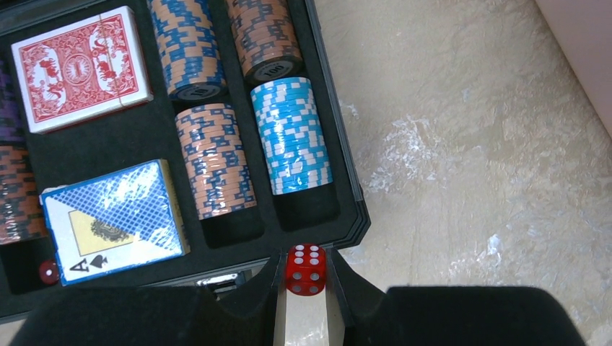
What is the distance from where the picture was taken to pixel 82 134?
0.217 metres

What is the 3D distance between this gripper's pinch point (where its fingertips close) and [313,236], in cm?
5.6

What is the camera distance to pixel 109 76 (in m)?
0.209

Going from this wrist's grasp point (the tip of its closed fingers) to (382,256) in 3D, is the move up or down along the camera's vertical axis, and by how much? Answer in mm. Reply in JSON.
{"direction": "down", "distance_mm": 28}

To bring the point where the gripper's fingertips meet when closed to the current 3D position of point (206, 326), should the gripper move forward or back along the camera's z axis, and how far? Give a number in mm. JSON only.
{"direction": "back", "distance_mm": 115}

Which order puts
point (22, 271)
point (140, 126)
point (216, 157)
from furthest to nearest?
point (22, 271), point (140, 126), point (216, 157)

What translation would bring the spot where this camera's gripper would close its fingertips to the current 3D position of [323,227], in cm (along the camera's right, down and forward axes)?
(1.0, -0.3, 5.5)

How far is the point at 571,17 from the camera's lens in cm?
20.2

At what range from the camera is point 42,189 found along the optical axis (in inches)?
8.72

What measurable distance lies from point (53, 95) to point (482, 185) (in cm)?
31.7

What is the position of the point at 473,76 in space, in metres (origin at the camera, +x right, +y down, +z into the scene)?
(0.125, -0.078, 0.240)

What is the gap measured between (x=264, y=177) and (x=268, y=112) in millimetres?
43

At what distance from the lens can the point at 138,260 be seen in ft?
0.672

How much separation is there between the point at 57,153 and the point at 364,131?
0.225 meters

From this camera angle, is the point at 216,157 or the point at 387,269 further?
the point at 387,269

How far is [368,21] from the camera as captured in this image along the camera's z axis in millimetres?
248

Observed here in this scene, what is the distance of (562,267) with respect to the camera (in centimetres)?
23.5

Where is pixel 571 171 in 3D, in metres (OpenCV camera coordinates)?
(0.196, -0.004, 0.233)

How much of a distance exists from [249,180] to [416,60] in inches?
6.27

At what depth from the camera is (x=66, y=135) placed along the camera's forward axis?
0.716ft

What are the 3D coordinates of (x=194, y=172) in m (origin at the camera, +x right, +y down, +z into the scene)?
(-0.072, -0.003, 0.193)

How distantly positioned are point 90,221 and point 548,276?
333mm

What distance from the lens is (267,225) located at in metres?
0.204

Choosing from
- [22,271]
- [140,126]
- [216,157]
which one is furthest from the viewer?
[22,271]

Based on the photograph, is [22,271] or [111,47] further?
[22,271]

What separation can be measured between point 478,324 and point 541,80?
0.272 metres

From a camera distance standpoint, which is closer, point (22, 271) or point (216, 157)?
point (216, 157)
